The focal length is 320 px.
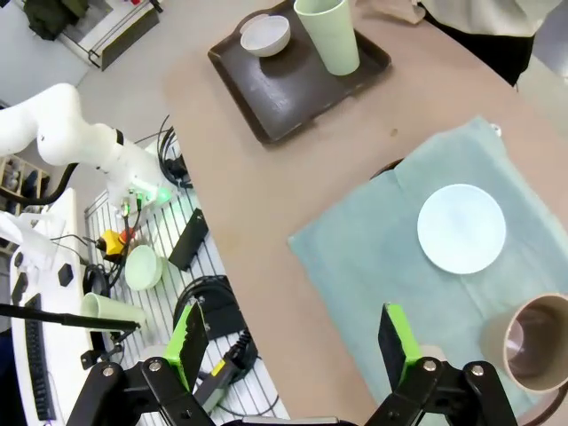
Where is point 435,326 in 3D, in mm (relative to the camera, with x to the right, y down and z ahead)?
(189, 136, 370)

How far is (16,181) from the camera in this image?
225.6 cm

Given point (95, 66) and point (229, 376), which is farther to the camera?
point (95, 66)

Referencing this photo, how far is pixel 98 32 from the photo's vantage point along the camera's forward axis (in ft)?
9.541

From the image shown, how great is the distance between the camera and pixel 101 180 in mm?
2226

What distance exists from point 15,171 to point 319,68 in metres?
3.232

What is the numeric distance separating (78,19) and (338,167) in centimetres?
388.9

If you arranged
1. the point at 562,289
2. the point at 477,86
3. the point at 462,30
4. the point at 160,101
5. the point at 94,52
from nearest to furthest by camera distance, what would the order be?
the point at 562,289 < the point at 477,86 < the point at 462,30 < the point at 160,101 < the point at 94,52

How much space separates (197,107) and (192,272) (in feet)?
1.253

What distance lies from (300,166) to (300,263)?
16.2cm

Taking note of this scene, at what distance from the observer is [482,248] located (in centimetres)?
33.7

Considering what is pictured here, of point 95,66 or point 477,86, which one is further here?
point 95,66

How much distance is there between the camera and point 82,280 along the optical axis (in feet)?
2.706

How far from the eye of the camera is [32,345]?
787 mm

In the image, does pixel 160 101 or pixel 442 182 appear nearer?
pixel 442 182

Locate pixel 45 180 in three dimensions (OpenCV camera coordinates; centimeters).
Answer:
(-257.8, -42.2, 272.4)

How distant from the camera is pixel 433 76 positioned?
1.590 feet

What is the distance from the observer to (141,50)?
275.4cm

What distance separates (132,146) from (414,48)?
70.0cm

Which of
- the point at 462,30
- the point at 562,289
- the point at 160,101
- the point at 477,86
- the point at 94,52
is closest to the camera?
the point at 562,289

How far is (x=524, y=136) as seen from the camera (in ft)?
1.292

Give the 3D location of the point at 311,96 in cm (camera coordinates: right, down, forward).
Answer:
(4.2, -22.9, 56.6)

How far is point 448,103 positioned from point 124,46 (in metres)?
3.778
